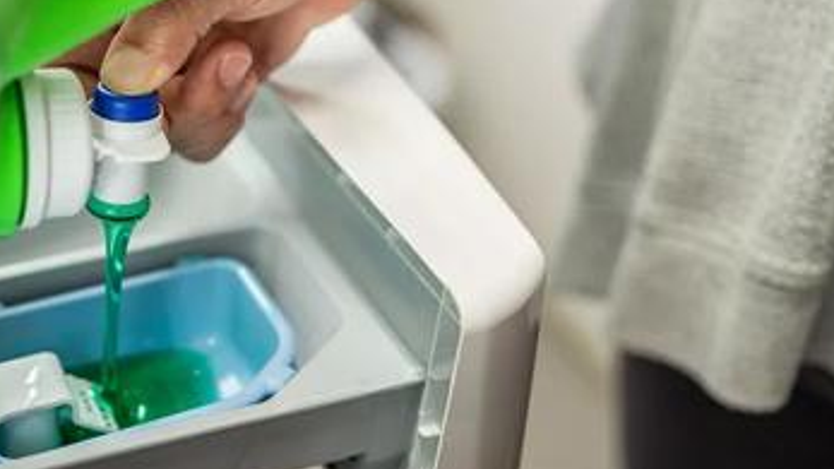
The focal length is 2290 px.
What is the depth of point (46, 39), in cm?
75.5
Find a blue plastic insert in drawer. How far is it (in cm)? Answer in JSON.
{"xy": [147, 328], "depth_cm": 94.6}
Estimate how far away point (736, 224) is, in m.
1.082
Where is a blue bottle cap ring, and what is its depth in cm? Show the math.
Location: (123, 107)
Edge pixels: (92, 102), (159, 109)
Apparent size = √((159 − 92)² + (109 − 102)²) = 67 px
Real size ≈ 2.4 cm
Depth = focal length × real size ÷ apparent size = 2290 × 2.4 ÷ 67 = 82.0 cm
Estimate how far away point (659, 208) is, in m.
1.115
